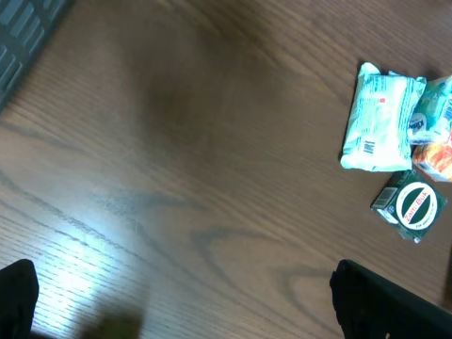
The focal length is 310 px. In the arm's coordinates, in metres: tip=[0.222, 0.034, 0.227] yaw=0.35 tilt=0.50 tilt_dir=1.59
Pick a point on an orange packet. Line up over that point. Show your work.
Orange packet: pixel (440, 158)
Spot straight below the gripper: (142, 203)
Offset right in the image: about 0.343 m
Offset up in the image: about 0.055 m
Image right, in the arm's axes = (cos(yaw), sin(yaw)) = (cos(0.35), sin(0.35)) = (0.939, 0.343)
Image up, in the arm's axes = (-sin(yaw), cos(yaw)) = (-0.343, 0.939)
Move = offset right * image right + offset up * image up = 0.343 * (0.939, 0.343) + 0.055 * (-0.343, 0.939) = (0.303, 0.169) m
Target = tip + move = (0.222, 0.034) + (0.303, 0.169) = (0.525, 0.203) m
Distance to move = sqrt(0.303^2 + 0.169^2) = 0.347 m
Lined up before moving (within 0.02 m)? 0.347 >= 0.02, so no
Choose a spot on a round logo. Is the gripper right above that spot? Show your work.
Round logo: pixel (417, 199)
Spot straight below the gripper: (142, 203)
Offset right in the image: about 0.320 m
Offset up in the image: about 0.007 m
Image right, in the arm's axes = (cos(yaw), sin(yaw)) = (cos(0.35), sin(0.35)) = (0.939, 0.343)
Image up, in the arm's axes = (-sin(yaw), cos(yaw)) = (-0.343, 0.939)
Move = offset right * image right + offset up * image up = 0.320 * (0.939, 0.343) + 0.007 * (-0.343, 0.939) = (0.298, 0.116) m
Target = tip + move = (0.222, 0.034) + (0.298, 0.116) = (0.520, 0.150) m
Distance to move = sqrt(0.298^2 + 0.116^2) = 0.320 m
Lined up (within 0.02 m)? 0.320 >= 0.02, so no
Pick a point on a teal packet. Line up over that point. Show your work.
Teal packet: pixel (446, 90)
Spot straight below the gripper: (142, 203)
Offset right in the image: about 0.324 m
Offset up in the image: about 0.127 m
Image right, in the arm's axes = (cos(yaw), sin(yaw)) = (cos(0.35), sin(0.35)) = (0.939, 0.343)
Image up, in the arm's axes = (-sin(yaw), cos(yaw)) = (-0.343, 0.939)
Move = offset right * image right + offset up * image up = 0.324 * (0.939, 0.343) + 0.127 * (-0.343, 0.939) = (0.261, 0.230) m
Target = tip + move = (0.222, 0.034) + (0.261, 0.230) = (0.483, 0.264) m
Distance to move = sqrt(0.261^2 + 0.230^2) = 0.348 m
Lined up before moving (within 0.02 m)? 0.348 >= 0.02, so no
